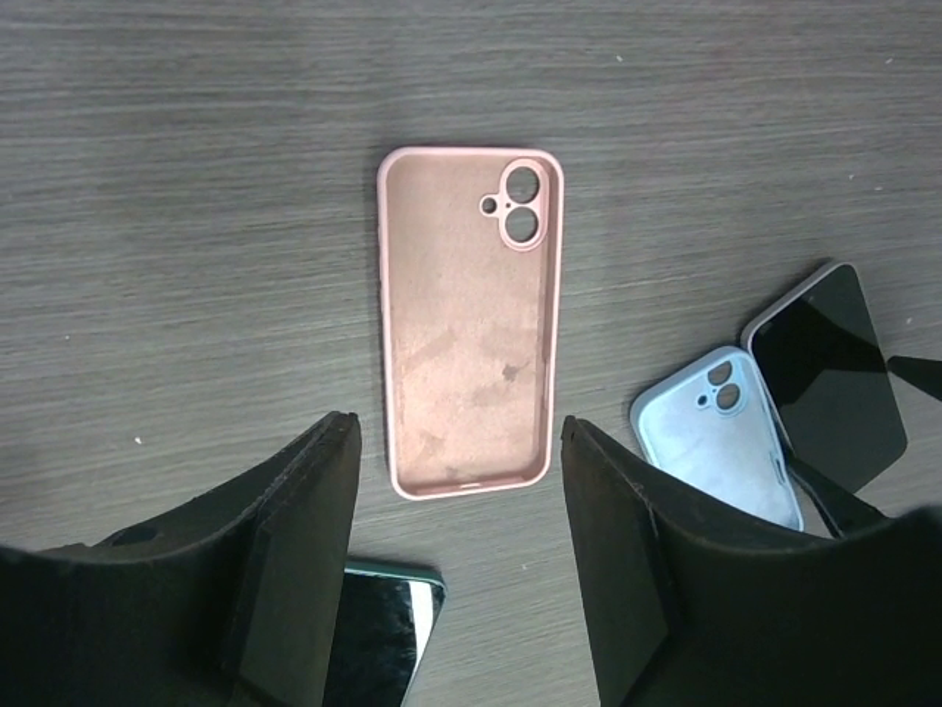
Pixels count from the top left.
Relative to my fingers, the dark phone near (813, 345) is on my right.
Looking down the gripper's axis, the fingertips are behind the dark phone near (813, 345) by 0.13 meters.
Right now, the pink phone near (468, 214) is 0.14 meters from the gripper tips.
